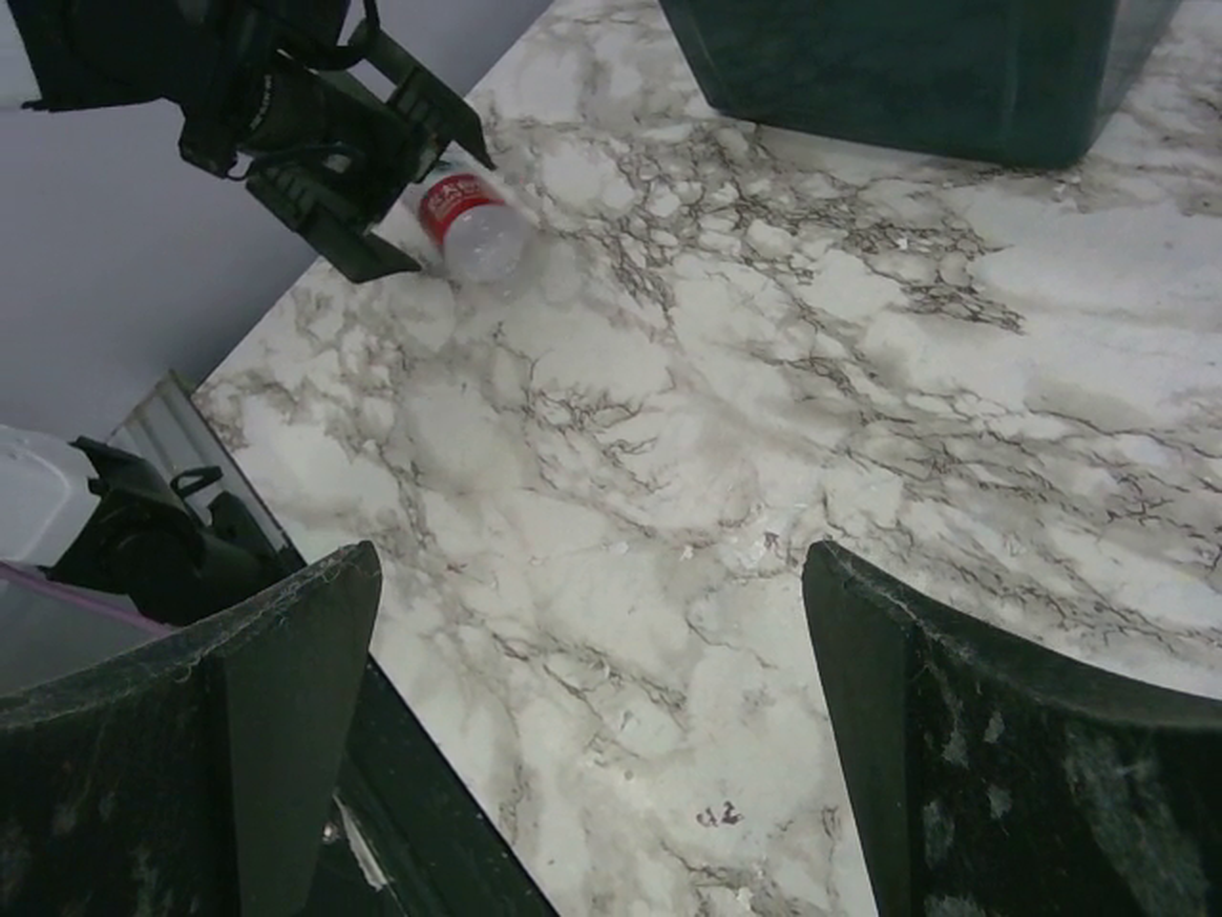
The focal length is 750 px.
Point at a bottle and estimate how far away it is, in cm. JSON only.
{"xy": [482, 237], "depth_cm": 51.4}
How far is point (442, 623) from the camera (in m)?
0.459
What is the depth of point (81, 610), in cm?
60.7
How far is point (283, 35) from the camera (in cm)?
36.3
